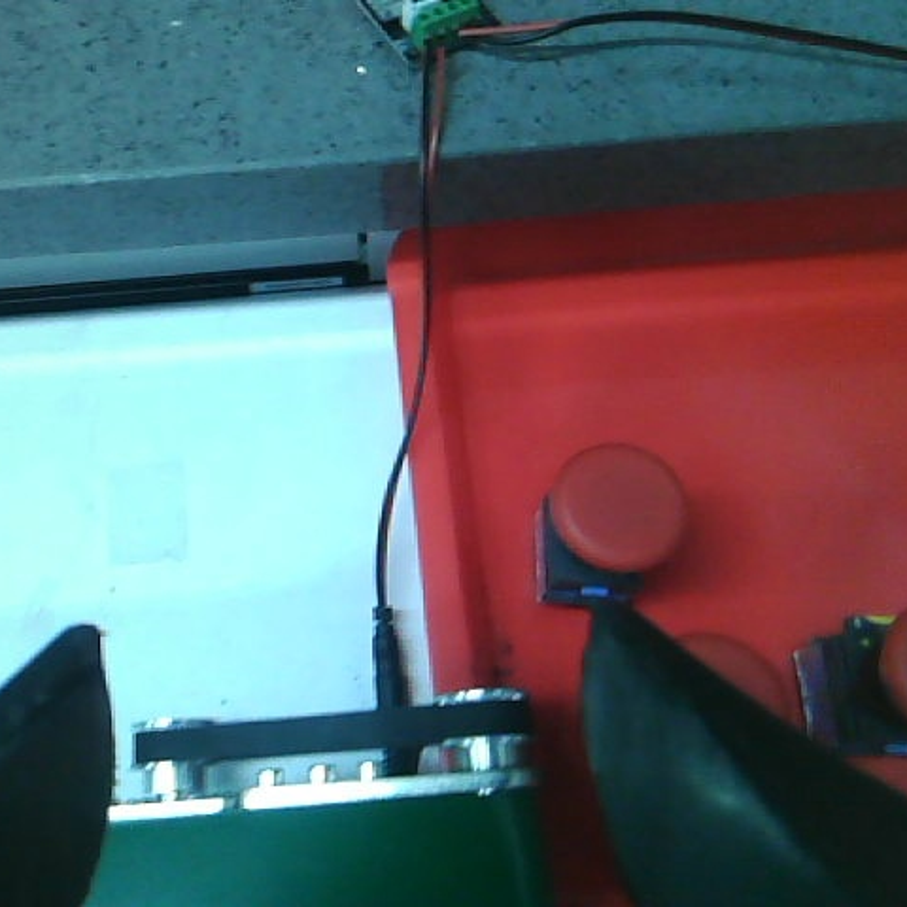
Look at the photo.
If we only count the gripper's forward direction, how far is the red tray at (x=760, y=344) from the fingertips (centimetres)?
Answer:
25.0 centimetres.
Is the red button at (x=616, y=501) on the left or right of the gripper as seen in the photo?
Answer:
Right.
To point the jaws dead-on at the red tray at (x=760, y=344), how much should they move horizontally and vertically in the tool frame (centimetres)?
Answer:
15.7 centimetres right; 2.3 centimetres down.
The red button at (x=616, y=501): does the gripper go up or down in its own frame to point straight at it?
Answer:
Down.
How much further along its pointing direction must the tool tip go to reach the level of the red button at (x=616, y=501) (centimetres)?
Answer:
14.2 centimetres.
